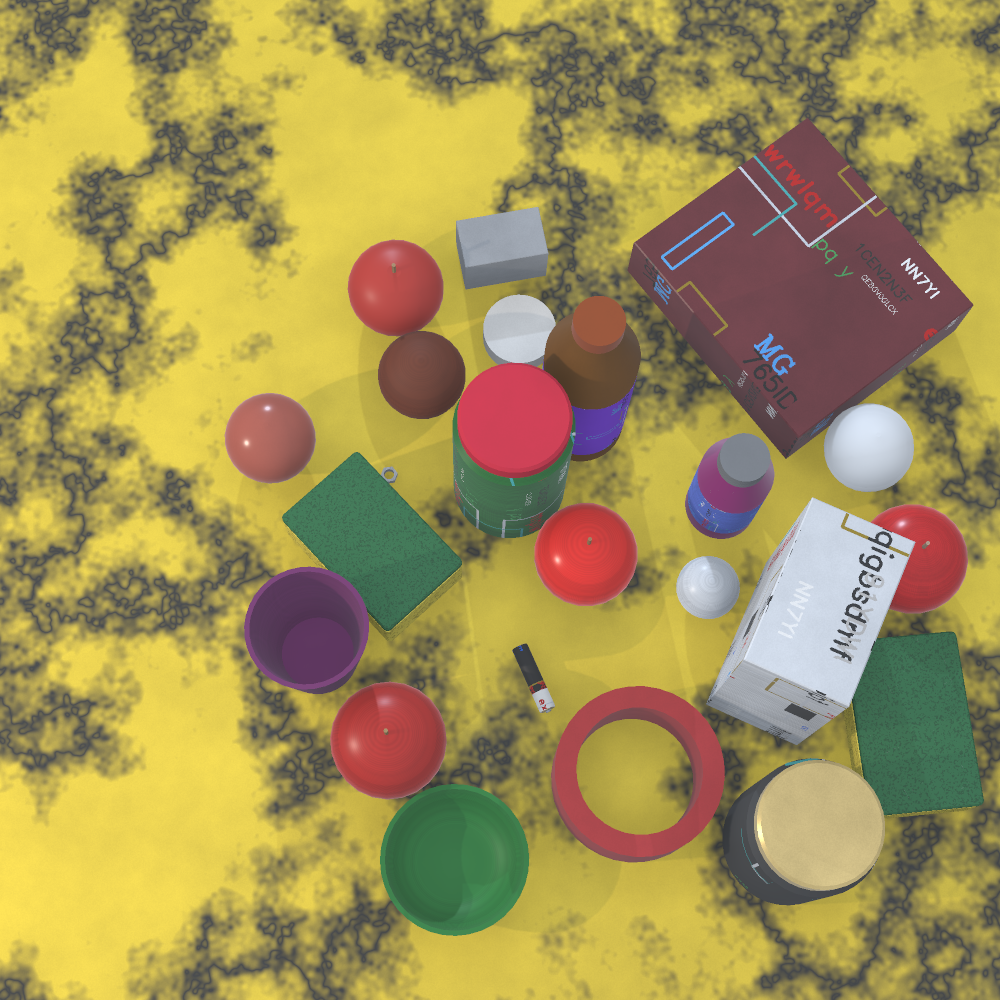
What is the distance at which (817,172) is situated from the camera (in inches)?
46.64

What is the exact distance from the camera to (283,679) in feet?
3.487

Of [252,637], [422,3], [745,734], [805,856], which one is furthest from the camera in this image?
[422,3]

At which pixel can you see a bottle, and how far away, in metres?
(595, 371), 1.038 metres

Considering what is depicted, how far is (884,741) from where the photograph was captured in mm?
1101

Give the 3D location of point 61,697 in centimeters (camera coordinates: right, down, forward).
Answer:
(-27.6, 12.4, 113.4)

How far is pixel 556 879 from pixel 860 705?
215 millimetres

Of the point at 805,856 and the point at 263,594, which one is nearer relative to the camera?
the point at 805,856

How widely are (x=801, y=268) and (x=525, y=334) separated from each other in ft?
0.603

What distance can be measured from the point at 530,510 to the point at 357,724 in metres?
0.166

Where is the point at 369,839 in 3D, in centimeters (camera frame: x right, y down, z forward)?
(-8.1, 21.0, 111.4)

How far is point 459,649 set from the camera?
1146 millimetres

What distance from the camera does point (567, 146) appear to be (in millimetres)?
1239

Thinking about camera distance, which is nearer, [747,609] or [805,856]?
[805,856]

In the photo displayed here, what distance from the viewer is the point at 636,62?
4.125 ft

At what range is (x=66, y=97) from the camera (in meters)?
1.242

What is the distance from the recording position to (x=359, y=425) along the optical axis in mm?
1184

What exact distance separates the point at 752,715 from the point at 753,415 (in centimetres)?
20.2

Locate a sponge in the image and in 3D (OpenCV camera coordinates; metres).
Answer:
(914, 727), at (0.254, 0.139, 1.104)
